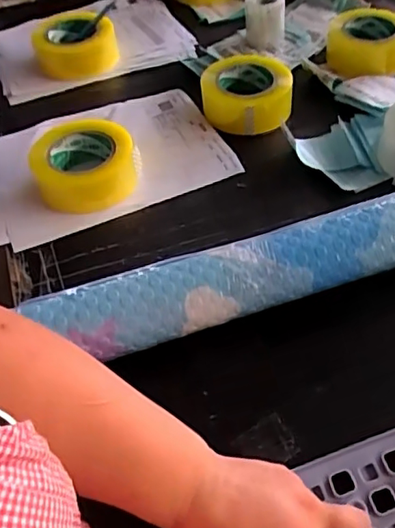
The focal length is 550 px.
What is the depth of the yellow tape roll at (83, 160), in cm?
68.9
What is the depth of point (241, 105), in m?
0.765
